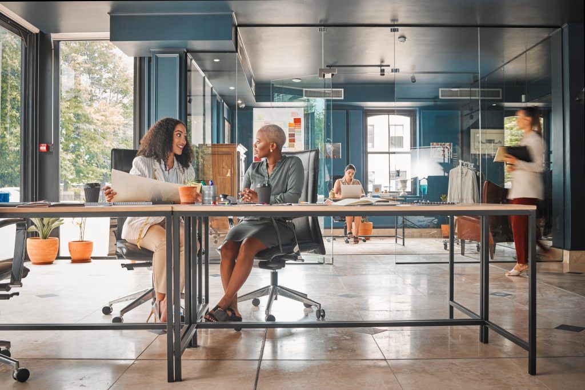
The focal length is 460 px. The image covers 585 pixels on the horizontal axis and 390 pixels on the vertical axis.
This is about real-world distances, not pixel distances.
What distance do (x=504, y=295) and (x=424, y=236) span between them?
2.16 metres

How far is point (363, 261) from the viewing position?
19.3ft

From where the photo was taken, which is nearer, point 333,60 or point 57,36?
point 57,36

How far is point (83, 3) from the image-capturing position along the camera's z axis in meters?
4.68

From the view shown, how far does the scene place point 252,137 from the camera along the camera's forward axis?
6.01 meters

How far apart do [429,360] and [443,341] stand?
13.1 inches

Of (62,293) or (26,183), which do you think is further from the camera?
(26,183)

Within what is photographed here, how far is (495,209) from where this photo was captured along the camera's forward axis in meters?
2.04

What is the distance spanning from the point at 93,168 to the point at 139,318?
11.6ft

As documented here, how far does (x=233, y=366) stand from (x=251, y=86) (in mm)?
6347

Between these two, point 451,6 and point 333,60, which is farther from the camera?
point 333,60

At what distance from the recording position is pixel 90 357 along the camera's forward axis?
229 centimetres

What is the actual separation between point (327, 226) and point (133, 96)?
306cm

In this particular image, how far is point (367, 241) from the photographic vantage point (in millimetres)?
8523

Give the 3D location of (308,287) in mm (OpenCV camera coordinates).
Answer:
(146, 827, 4086)

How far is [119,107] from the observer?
600 centimetres

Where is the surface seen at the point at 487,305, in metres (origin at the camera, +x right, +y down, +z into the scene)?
(1.07, 0.61, 2.51)

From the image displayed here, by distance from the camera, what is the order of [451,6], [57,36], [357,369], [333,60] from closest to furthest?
1. [357,369]
2. [451,6]
3. [57,36]
4. [333,60]

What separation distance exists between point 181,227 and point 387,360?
1574 mm

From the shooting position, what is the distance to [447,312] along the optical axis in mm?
3168

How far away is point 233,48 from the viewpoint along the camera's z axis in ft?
17.8

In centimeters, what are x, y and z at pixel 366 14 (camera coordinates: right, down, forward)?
(84, -205, 518)

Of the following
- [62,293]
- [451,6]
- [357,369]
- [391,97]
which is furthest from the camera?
[391,97]
